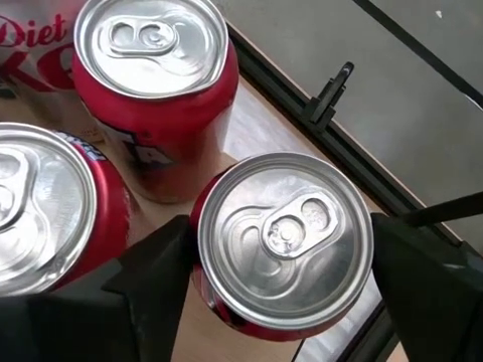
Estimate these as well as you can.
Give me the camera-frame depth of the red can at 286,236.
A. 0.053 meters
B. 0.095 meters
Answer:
B
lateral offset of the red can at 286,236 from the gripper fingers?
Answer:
0.001 meters right
